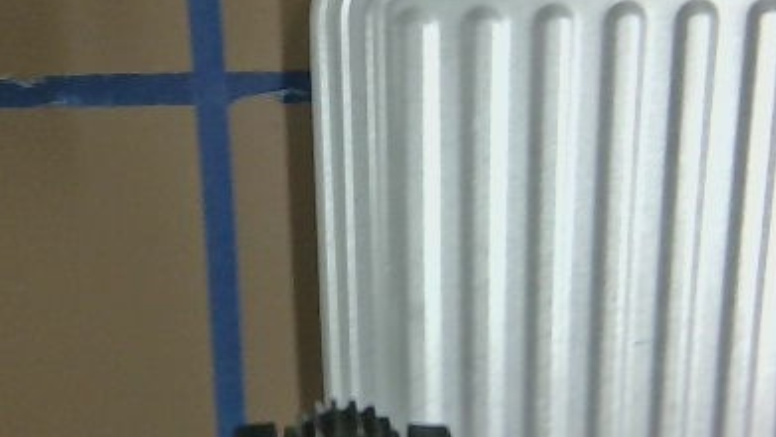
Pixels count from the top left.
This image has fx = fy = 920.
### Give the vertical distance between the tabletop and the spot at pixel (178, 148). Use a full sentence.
Relative to the tabletop, the height of the spot at pixel (178, 148) is 0.0 cm.

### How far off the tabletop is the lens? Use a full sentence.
The camera is 26.6 cm above the tabletop.

